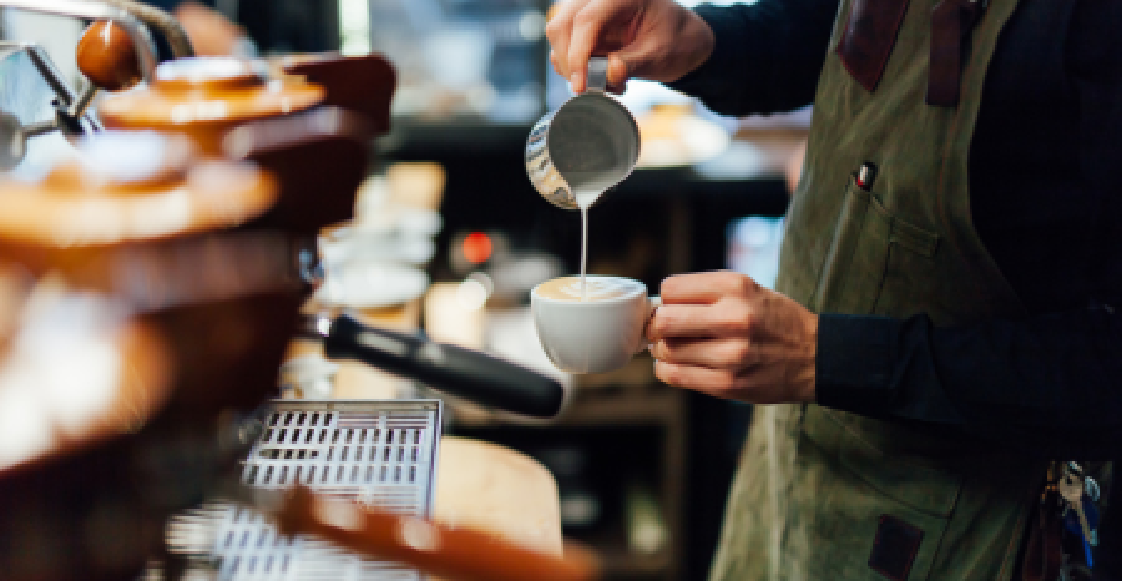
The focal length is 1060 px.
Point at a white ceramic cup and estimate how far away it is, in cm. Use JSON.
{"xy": [594, 327], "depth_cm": 70.3}
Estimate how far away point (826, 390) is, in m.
0.71
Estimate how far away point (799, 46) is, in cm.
97.4
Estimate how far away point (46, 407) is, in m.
0.41
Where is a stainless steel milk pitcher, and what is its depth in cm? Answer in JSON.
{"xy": [582, 143], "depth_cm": 78.4}
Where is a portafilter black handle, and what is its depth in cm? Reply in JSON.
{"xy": [447, 367], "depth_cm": 58.2}
